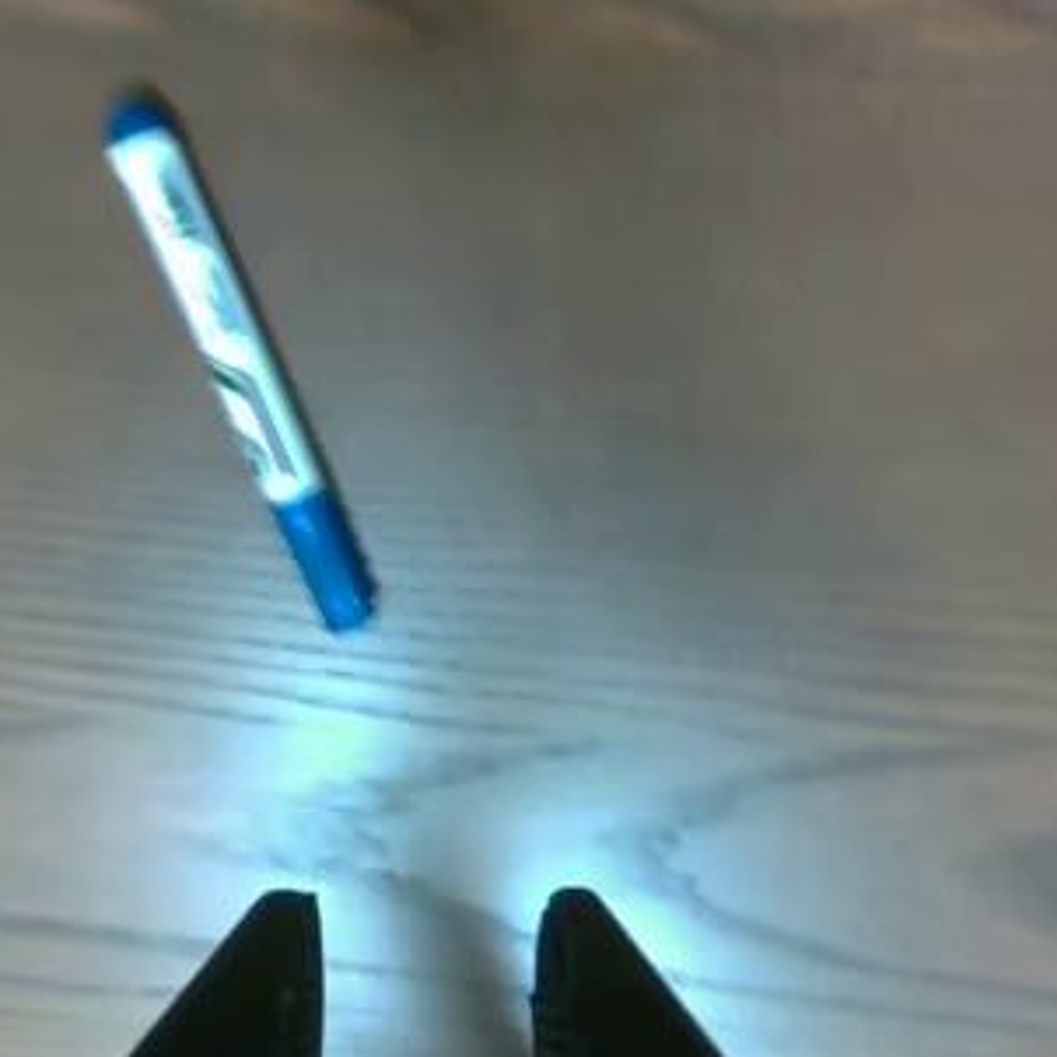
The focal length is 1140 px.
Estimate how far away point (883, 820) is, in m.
0.324
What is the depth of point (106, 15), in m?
0.274
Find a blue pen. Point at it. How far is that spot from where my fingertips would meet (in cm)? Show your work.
Where the fingertips would meet: at (407, 950), depth ≈ 9.5 cm
Blue pen: at (148, 155), depth ≈ 26.8 cm
Ahead = object depth - fingertip depth = 26.8 - 9.5 = 17.3 cm
Right of the fingertips ≈ -6.3 cm
Down from the fingertips ≈ -12.6 cm
Distance = √(ahead² + right² + down²) = √(17.3² + (-6.3)² + (-12.6)²) = 22.3 cm
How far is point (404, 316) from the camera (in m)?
0.291
